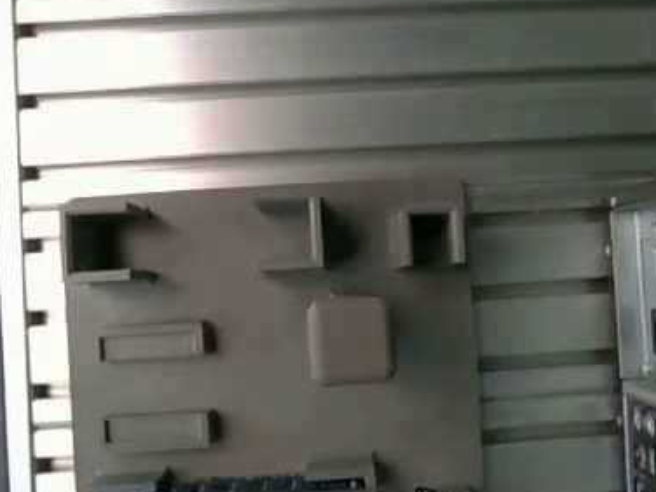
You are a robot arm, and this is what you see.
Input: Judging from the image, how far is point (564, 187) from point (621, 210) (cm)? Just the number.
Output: 3
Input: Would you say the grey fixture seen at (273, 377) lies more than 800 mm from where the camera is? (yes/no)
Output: no
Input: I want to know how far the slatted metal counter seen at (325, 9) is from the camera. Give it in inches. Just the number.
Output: 15
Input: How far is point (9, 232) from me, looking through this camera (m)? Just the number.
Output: 0.38
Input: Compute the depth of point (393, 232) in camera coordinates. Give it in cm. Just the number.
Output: 37
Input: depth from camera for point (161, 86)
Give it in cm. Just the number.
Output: 39
